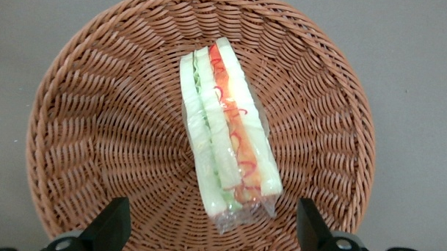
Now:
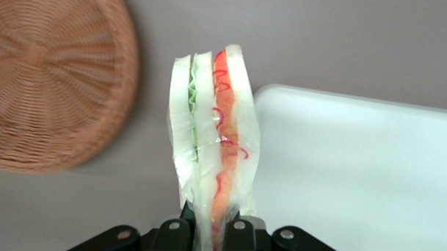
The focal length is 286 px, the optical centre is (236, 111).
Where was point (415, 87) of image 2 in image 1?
out of view
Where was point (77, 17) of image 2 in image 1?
[278, 121]
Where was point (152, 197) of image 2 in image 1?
out of view
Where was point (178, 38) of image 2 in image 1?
[379, 174]
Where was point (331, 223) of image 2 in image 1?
out of view
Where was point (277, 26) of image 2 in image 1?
out of view
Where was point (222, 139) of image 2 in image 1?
moved
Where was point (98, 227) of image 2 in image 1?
out of view
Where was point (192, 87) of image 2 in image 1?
moved
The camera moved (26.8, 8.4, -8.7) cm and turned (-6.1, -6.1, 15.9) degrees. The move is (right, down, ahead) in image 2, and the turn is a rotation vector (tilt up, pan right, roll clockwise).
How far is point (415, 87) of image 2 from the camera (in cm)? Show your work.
Match in image 1: out of view, so can't triangulate
Depth ~ 37.9 cm
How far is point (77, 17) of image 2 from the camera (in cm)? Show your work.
Match in image 1: (278, 121)
Lens distortion: small
Corrected for the turn = (278, 121) rotated by (6.1, 6.1, -15.9) degrees = (307, 74)
Shift in x = 307 - 77 = 230 px
Pixels from centre = 307 - 236 = 71 px
Depth = (focal length * move right - pixels from centre * move ahead) / shift = (286 * 26.8 - 71 * (-8.7)) / 230 = (7664.8 - (-617.7)) / 230 = 8282.5 / 230 = 36.0 cm
